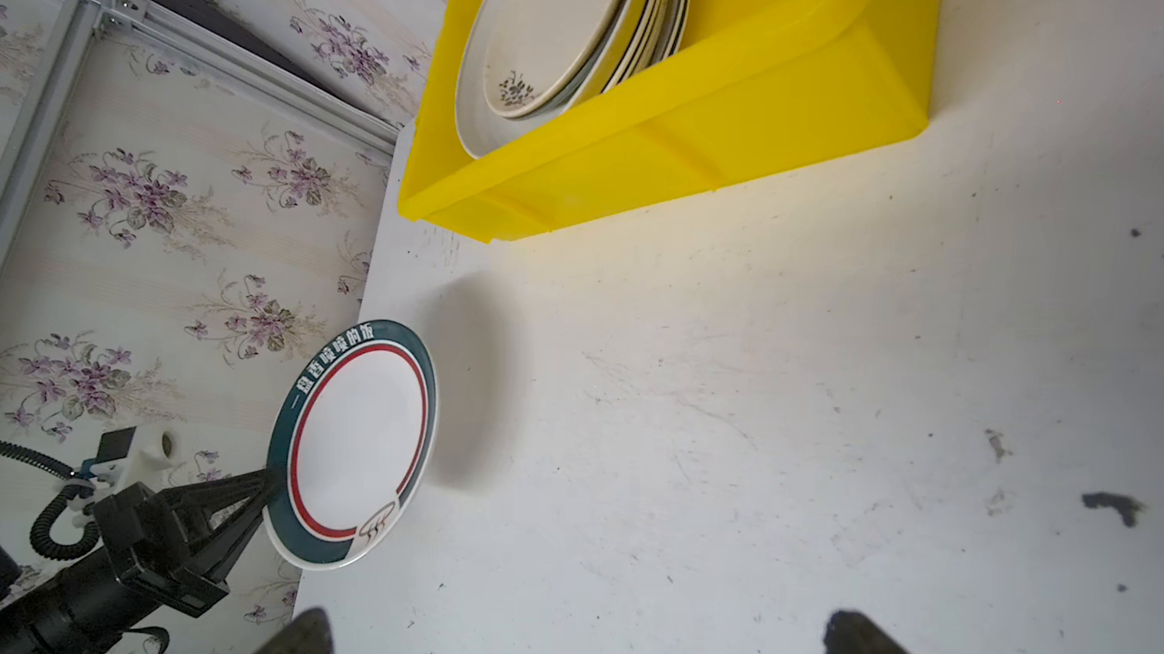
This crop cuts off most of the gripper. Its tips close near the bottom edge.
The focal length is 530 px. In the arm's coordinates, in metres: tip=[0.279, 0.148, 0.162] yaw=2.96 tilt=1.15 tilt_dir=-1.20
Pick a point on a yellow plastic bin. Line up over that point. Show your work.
Yellow plastic bin: at (733, 131)
Where the gripper would land: (897, 612)
Gap right in the image ≈ -0.004 m
Gap up in the image ≈ 0.178 m
Image right, in the arm's axes = (cos(yaw), sin(yaw)) = (cos(2.96), sin(2.96)) = (-0.984, 0.181)
Image up, in the arm's axes = (-sin(yaw), cos(yaw)) = (-0.181, -0.984)
Move = gap right × image right + gap up × image up = -0.004 × (-0.984, 0.181) + 0.178 × (-0.181, -0.984) = (-0.028, -0.176) m
New position = tip + move = (0.279, 0.148) + (-0.028, -0.176) = (0.251, -0.028) m
Length of the move = √((-0.028)² + (-0.176)²) = 0.178 m
Lined up before moving (within 0.02 m)? 0.178 ≥ 0.02, so no
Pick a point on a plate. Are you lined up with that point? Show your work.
Plate: at (353, 430)
Where the gripper would land: (897, 612)
Gap right in the image ≈ -0.345 m
Gap up in the image ≈ 0.119 m
Image right, in the arm's axes = (cos(yaw), sin(yaw)) = (cos(2.96), sin(2.96)) = (-0.984, 0.181)
Image up, in the arm's axes = (-sin(yaw), cos(yaw)) = (-0.181, -0.984)
Move = gap right × image right + gap up × image up = -0.345 × (-0.984, 0.181) + 0.119 × (-0.181, -0.984) = (0.318, -0.180) m
New position = tip + move = (0.279, 0.148) + (0.318, -0.180) = (0.597, -0.032) m
Length of the move = √(0.318² + (-0.180)²) = 0.365 m
Lined up (within 0.02 m)? 0.365 ≥ 0.02, so no
